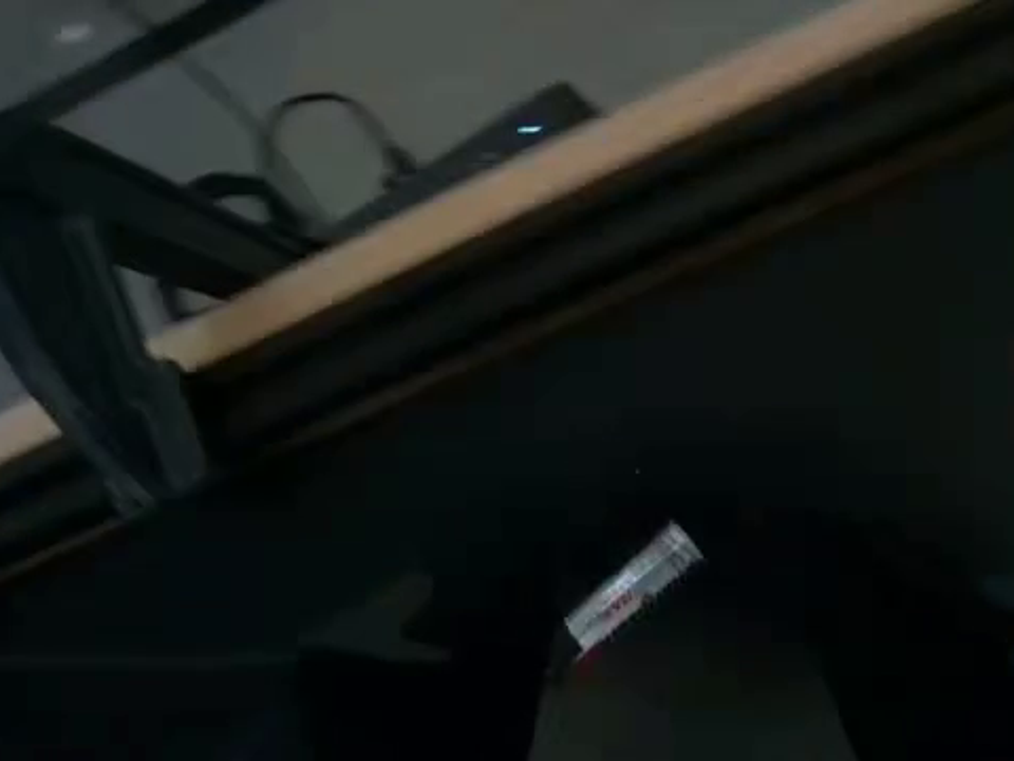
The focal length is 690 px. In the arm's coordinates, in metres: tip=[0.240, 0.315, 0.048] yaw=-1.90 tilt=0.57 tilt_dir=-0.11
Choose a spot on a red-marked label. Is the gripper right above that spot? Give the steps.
Red-marked label: pixel (634, 586)
Going straight down, the gripper lands at: (681, 513)
Offset right in the picture: about -0.010 m
Offset up in the picture: about -0.016 m
Picture right, in the arm's axes = (cos(yaw), sin(yaw)) = (cos(-1.90), sin(-1.90)) = (-0.323, -0.946)
Picture up, in the arm's axes = (-sin(yaw), cos(yaw)) = (0.946, -0.323)
Move = offset right * picture right + offset up * picture up = -0.010 * (-0.323, -0.946) + (-0.016) * (0.946, -0.323) = (-0.012, 0.015) m
Target = tip + move = (0.240, 0.315) + (-0.012, 0.015) = (0.228, 0.330) m
Length of the move = sqrt((-0.012)^2 + 0.015^2) = 0.019 m
Lined up (within 0.02 m)? 0.019 < 0.02, so yes
